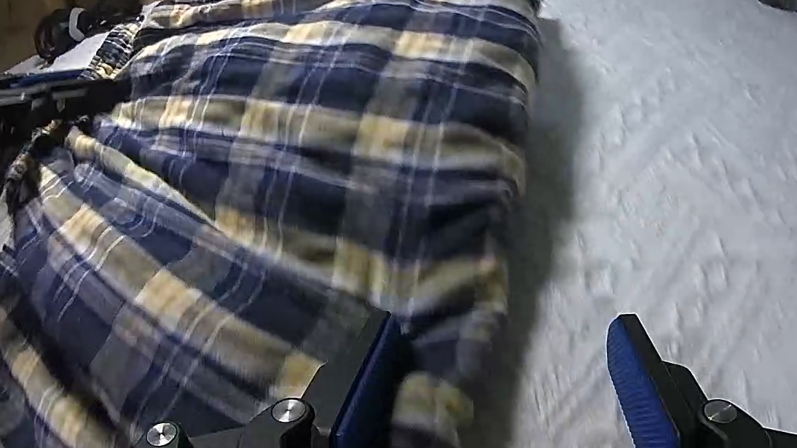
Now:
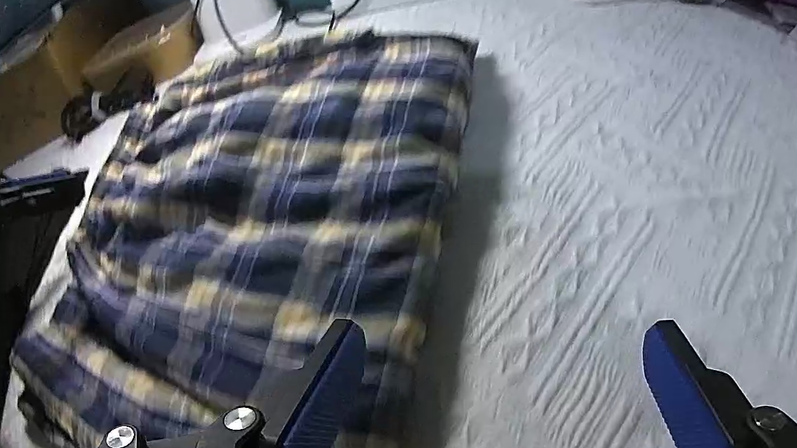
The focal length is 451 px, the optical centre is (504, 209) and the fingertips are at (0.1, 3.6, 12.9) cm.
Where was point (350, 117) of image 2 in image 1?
[376, 76]
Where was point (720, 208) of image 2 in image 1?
out of view
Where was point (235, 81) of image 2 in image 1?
[234, 3]
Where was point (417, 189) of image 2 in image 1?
[469, 202]
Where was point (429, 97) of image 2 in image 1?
[490, 60]
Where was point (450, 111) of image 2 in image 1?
[518, 83]
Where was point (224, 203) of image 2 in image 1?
[203, 174]
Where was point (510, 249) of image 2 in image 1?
[592, 295]
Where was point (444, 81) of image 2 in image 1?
[510, 40]
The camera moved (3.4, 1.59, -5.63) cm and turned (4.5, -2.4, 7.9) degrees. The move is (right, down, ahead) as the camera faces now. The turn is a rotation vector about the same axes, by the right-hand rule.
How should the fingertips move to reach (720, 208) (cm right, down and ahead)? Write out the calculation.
In image 1: out of view, so can't triangulate
Depth ≈ 18.7 cm
Right of the camera ≈ 9.7 cm
Down from the camera ≈ 0.0 cm
From the fingertips = (right, down, depth) - fingertips = (9.7, 0.0, 18.7) - (0.1, 3.6, 12.9) = (9.6, -3.6, 5.8) cm
Would closing now pinch that exact spot? no
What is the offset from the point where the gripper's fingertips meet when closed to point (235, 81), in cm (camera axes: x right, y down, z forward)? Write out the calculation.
In image 1: (234, 3)
Lens distortion: too large to triangulate
Depth ≈ 24.0 cm
Right of the camera ≈ -17.0 cm
Down from the camera ≈ -8.1 cm
From the fingertips = (right, down, depth) - fingertips = (-17.0, -8.1, 24.0) - (0.1, 3.6, 12.9) = (-17.1, -11.7, 11.1) cm
Would closing now pinch that exact spot? no
